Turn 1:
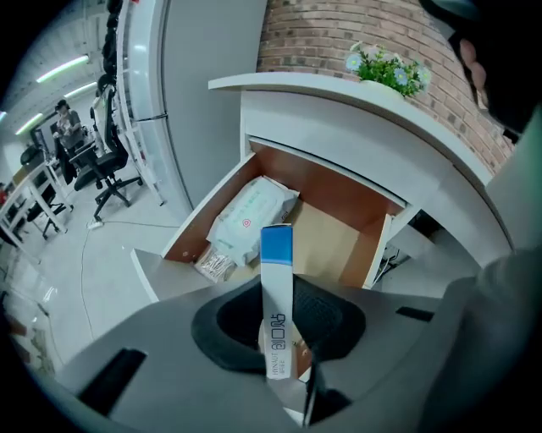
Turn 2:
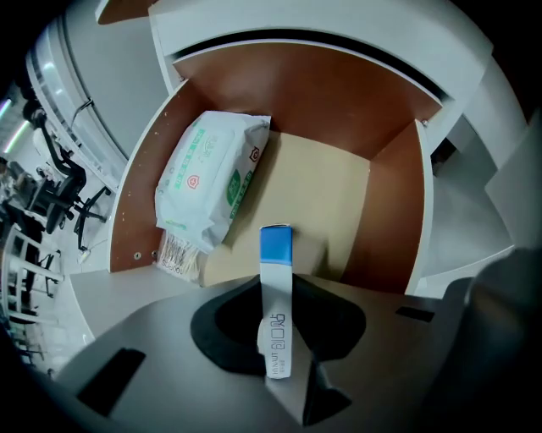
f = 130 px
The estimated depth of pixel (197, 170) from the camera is 13.8 cm.
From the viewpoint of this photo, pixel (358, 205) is 16.9 cm away.
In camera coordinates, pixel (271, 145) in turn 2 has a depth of 18.2 cm.
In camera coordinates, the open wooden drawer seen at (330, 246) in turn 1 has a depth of 26.8 cm.
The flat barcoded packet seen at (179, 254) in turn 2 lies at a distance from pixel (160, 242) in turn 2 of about 4.9 cm.
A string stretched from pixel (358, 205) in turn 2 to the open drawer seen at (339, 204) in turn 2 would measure 3.2 cm.
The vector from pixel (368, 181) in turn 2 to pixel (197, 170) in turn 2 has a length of 24.2 cm.
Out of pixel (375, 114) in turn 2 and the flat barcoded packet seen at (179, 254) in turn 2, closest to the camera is pixel (375, 114) in turn 2.
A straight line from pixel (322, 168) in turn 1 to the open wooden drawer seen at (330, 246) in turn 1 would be 16.9 cm long.
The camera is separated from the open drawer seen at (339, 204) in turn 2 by 17.1 cm.
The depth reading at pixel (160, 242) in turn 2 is 16.9 cm.
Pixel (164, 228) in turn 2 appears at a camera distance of 15.5 cm.
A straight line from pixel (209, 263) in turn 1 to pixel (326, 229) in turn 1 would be 27.7 cm long.
